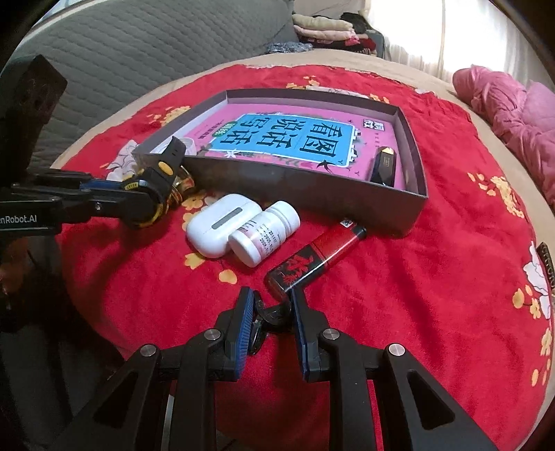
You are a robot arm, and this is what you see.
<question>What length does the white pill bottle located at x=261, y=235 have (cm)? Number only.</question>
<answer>5</answer>
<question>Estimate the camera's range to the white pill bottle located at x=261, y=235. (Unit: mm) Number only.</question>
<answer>135</answer>
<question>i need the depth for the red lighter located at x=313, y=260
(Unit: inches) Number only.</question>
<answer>5</answer>
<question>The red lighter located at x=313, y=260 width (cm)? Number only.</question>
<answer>2</answer>
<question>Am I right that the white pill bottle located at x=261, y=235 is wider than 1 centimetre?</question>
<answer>yes</answer>
